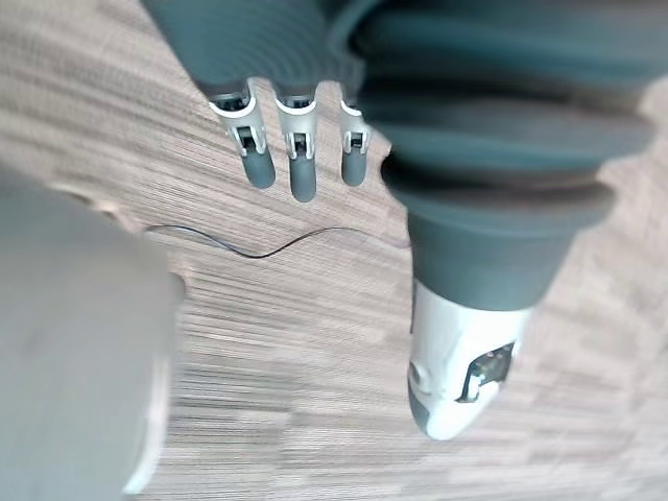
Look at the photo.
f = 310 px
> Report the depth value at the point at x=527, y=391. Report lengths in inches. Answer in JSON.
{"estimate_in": 39.9}
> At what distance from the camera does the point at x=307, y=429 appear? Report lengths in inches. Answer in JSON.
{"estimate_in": 26.1}
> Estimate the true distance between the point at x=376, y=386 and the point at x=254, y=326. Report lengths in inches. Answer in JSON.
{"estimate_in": 13.0}
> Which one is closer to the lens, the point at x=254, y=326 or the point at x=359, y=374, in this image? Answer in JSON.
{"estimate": "point at x=254, y=326"}
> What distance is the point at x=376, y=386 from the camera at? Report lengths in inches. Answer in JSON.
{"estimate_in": 29.1}
